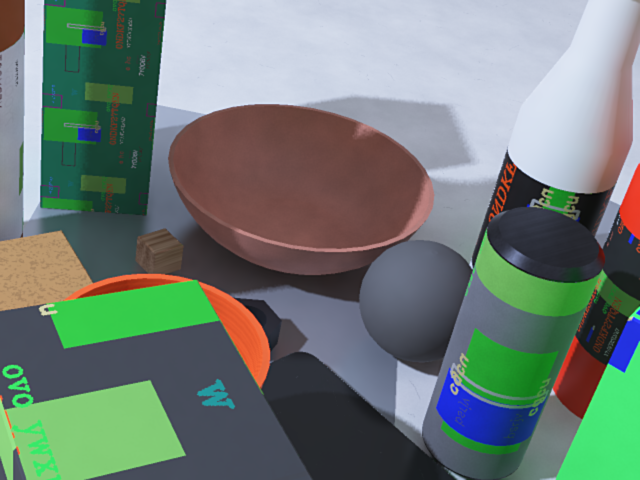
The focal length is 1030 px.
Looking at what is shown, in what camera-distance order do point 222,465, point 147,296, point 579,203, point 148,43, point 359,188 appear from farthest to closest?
point 359,188
point 148,43
point 579,203
point 147,296
point 222,465

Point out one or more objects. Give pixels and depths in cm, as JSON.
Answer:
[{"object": "ball", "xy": [414, 299], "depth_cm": 53.0}, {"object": "can", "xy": [510, 340], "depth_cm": 45.3}]

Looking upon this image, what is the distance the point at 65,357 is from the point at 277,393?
244 millimetres

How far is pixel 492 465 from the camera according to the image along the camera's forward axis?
0.498 metres

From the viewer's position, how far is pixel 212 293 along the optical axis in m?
0.440

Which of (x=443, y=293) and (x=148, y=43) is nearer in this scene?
(x=443, y=293)

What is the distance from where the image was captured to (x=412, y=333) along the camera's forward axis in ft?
1.752

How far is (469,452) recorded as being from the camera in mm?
495

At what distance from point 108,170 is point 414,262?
0.200 meters

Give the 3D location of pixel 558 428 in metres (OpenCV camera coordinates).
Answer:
(0.128, 0.101, 0.550)

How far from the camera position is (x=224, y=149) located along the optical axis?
67.0 centimetres

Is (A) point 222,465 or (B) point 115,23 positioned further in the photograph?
(B) point 115,23

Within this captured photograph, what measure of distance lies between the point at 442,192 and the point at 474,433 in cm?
26.9

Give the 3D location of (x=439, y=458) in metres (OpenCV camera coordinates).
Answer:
(0.059, 0.108, 0.507)

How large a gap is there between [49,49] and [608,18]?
11.67 inches

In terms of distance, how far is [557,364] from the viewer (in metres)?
0.468

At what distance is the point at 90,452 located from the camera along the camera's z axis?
26.1cm

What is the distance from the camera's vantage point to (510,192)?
544 mm
